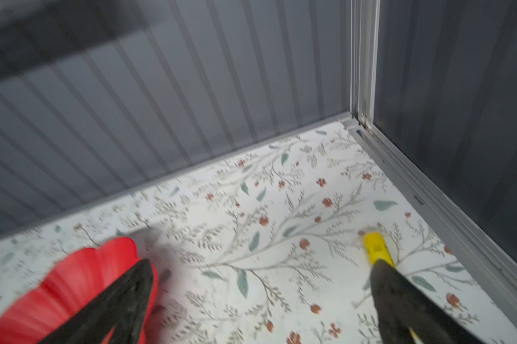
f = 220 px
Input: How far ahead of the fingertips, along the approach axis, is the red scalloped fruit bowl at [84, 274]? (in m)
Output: 0.162
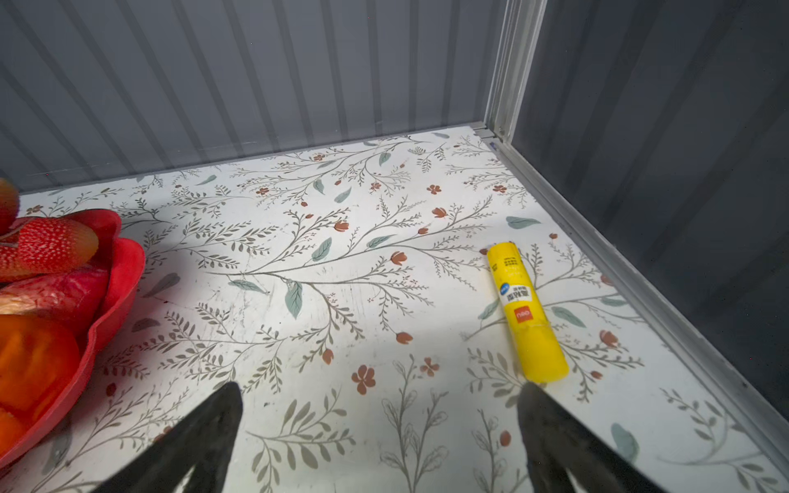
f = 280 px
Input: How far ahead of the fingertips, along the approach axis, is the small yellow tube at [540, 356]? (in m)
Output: 0.059
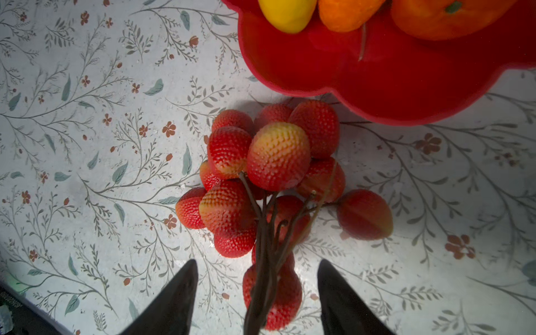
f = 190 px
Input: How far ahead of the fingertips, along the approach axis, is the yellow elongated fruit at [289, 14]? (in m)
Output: 0.105
